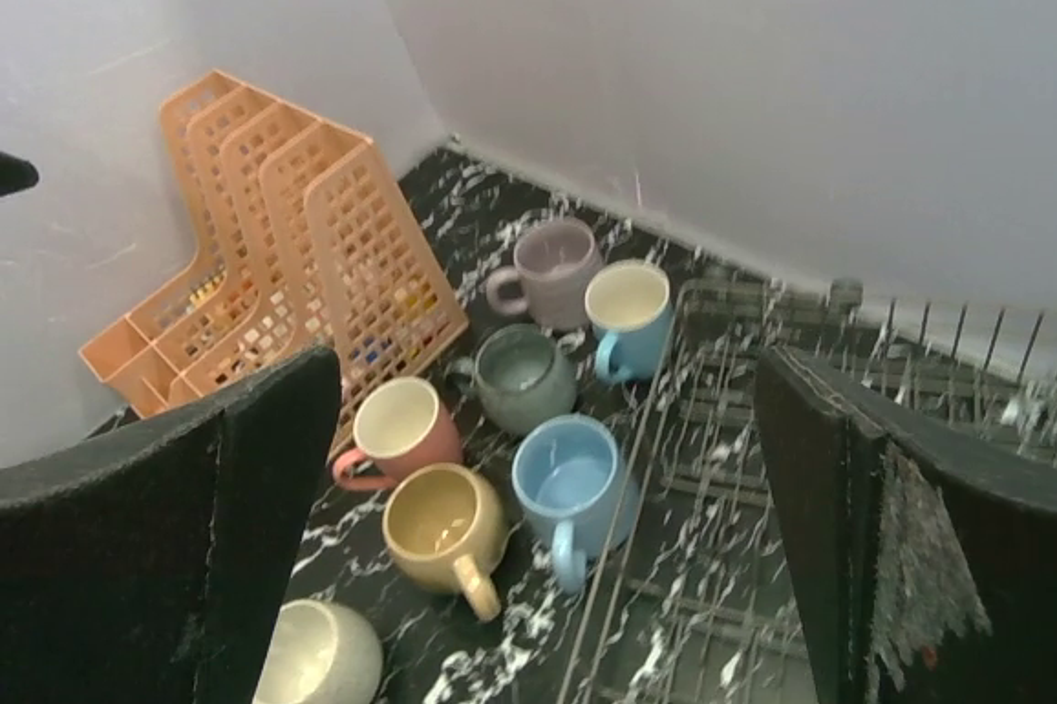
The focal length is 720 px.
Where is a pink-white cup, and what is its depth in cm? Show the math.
Position in the image: (405, 426)
Edge pixels: (374, 392), (403, 478)
Size in the image = √((403 − 374)² + (478 − 392)²) = 91 px
Physical size ≈ 8.5 cm
Distance = focal length × physical size / size in the image = 720 × 8.5 / 91 = 67.3 cm
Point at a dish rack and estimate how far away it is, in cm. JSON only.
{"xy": [315, 253], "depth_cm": 65.9}
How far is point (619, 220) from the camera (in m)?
0.926
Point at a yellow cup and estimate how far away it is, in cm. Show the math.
Position in the image: (445, 527)
Edge pixels: (390, 497), (500, 559)
Size in the image = √((500 − 390)² + (559 − 497)²) = 126 px
Physical size ≈ 10.8 cm
Distance = focal length × physical size / size in the image = 720 × 10.8 / 126 = 61.7 cm
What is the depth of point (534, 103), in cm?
93.2
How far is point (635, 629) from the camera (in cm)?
58.4
